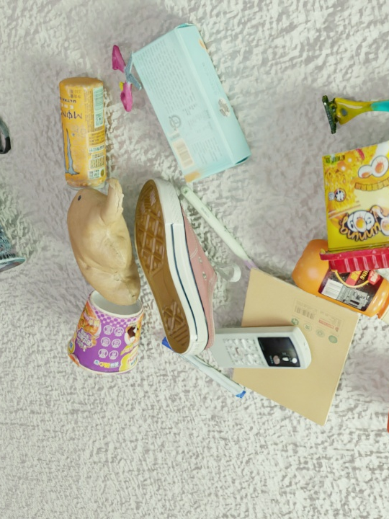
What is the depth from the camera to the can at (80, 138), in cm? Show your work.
Edges: (81, 76), (86, 187)
Real span across the line of sight ≈ 15.0 cm
Apparent span = √((86 - 81)² + (187 - 76)²) = 111 px
Focal length ≈ 660 px
Depth = focal length · real span / apparent span = 660 · 15.0 / 111 = 89.2 cm
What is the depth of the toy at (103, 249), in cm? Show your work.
Edges: (91, 187), (114, 303)
Real span across the line of sight ≈ 15.9 cm
Apparent span = √((114 - 91)² + (303 - 187)²) = 118 px
Depth = focal length · real span / apparent span = 660 · 15.9 / 118 = 88.9 cm
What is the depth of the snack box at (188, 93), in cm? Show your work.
Edges: (155, 39), (221, 171)
Real span across the line of sight ≈ 17.8 cm
Apparent span = √((221 - 155)² + (171 - 39)²) = 148 px
Depth = focal length · real span / apparent span = 660 · 17.8 / 148 = 79.4 cm
